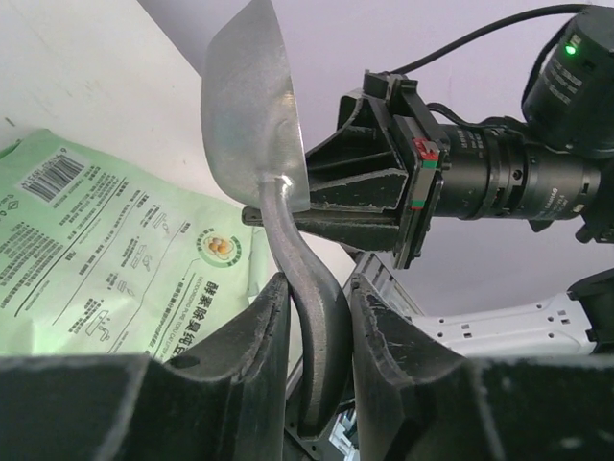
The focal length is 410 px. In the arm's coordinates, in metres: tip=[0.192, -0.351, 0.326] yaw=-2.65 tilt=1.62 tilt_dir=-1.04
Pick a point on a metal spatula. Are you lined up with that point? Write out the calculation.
Metal spatula: pixel (253, 107)
Spot straight below the gripper: (48, 459)
Offset right in the image: about -0.045 m (as if seen from straight overhead; perspective puts the point's pixel right of the landing spot)
Offset up in the image: about 0.054 m
Image right, in the arm's axes = (cos(yaw), sin(yaw)) = (cos(-2.65), sin(-2.65)) = (-0.882, -0.472)
Image up, in the arm's axes = (-sin(yaw), cos(yaw)) = (0.472, -0.882)
Move = offset right * image right + offset up * image up = -0.045 * (-0.882, -0.472) + 0.054 * (0.472, -0.882) = (0.065, -0.026) m
New position = tip + move = (0.192, -0.351) + (0.065, -0.026) = (0.257, -0.377) m
Length of the move = sqrt(0.065^2 + (-0.026)^2) = 0.070 m
Lined up (within 0.02 m)? 0.070 >= 0.02, so no
